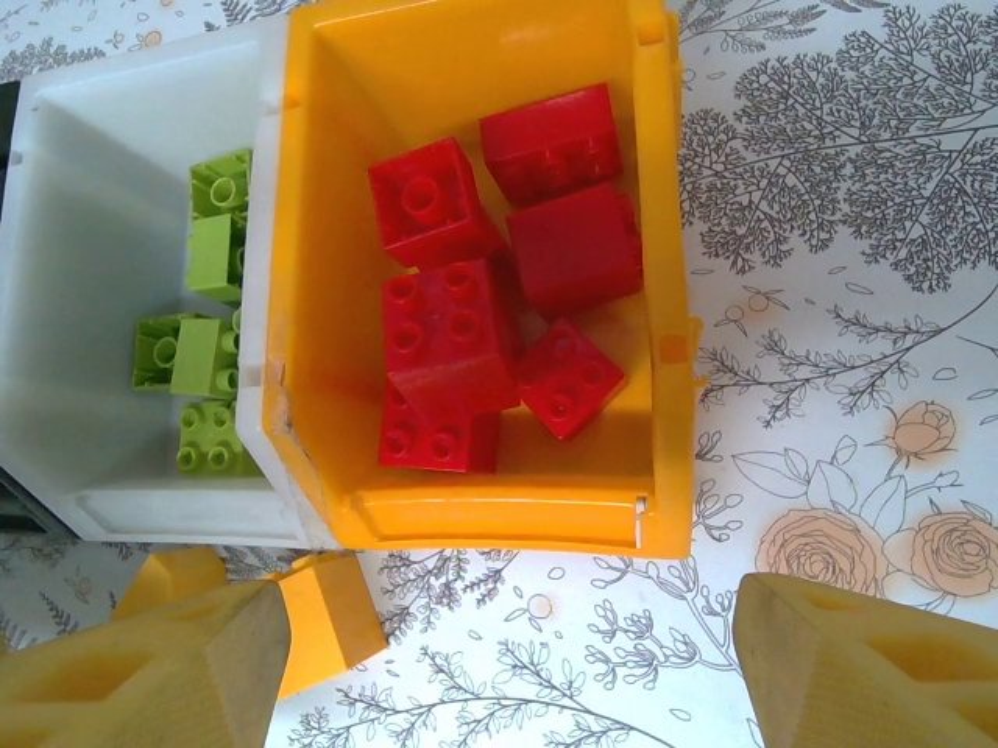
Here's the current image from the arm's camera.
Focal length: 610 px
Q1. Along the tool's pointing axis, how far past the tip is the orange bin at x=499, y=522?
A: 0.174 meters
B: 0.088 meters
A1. B

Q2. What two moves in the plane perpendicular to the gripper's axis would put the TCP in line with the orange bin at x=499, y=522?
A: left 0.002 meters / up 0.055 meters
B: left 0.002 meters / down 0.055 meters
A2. B

